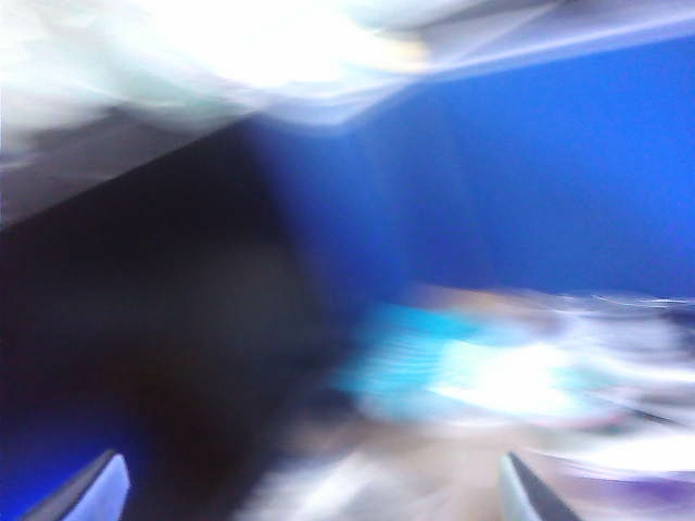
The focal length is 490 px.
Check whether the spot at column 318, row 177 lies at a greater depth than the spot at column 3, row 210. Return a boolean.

True

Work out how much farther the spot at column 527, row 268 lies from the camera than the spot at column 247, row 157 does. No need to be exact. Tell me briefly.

The spot at column 527, row 268 is 13 inches farther back.

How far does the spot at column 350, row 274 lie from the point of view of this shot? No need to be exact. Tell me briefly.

Its depth is about 31 inches.

